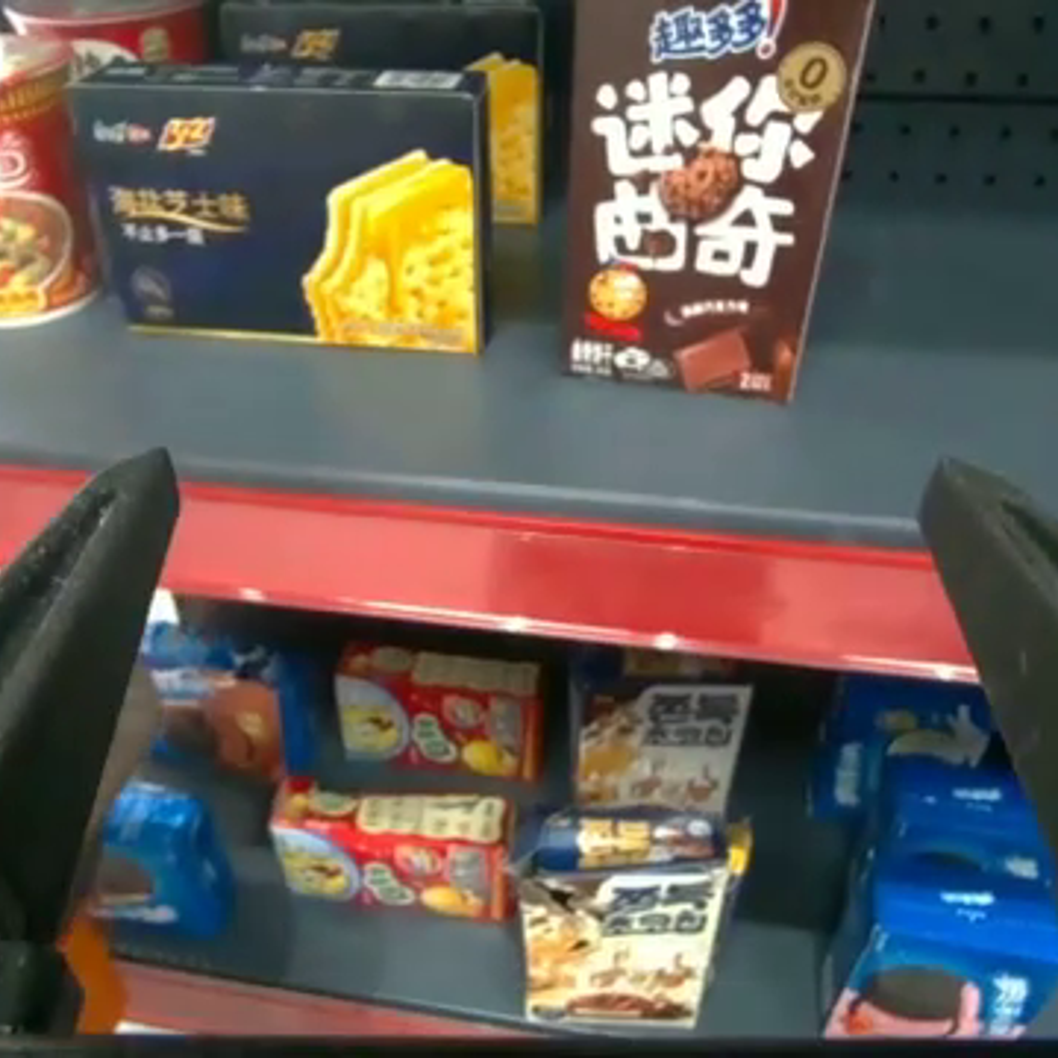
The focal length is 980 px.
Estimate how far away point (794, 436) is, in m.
0.35
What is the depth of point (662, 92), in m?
0.31
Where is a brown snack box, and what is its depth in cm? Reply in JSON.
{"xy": [718, 83], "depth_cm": 30.0}
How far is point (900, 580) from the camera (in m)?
0.30
